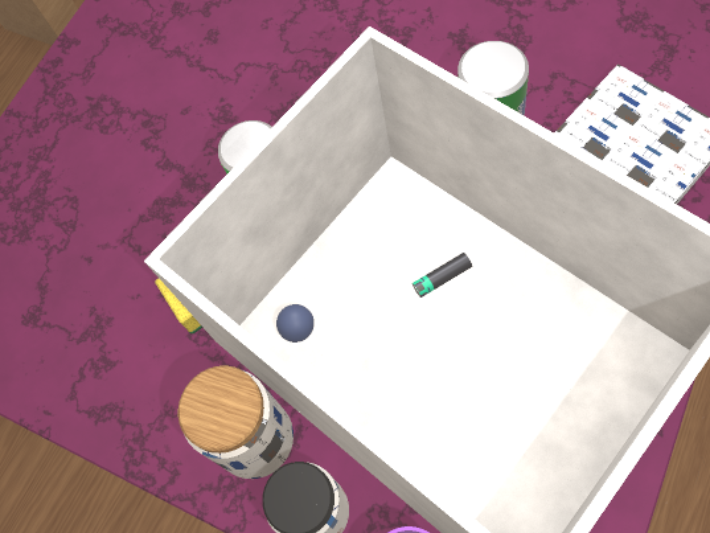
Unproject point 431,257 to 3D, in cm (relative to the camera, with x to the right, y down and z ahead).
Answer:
(8.3, -1.0, 89.5)

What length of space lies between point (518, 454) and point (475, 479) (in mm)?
49

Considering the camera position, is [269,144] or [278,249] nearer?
[269,144]

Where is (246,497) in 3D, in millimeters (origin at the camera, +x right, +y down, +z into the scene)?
(-107, 228, 823)

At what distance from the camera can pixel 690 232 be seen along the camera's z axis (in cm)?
65.0

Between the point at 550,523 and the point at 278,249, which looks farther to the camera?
the point at 278,249

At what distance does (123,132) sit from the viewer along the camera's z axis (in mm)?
1018

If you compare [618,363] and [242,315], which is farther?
[242,315]

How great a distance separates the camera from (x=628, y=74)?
93.0 centimetres

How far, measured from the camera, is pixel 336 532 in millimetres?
769

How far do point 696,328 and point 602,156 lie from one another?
8.63 inches

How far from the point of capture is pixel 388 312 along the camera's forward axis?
2.876 ft

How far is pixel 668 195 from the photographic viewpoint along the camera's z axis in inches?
34.08

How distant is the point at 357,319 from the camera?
87.8 cm

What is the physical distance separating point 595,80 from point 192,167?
0.491m

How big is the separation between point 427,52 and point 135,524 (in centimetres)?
95.7

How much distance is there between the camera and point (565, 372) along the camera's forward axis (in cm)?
82.8
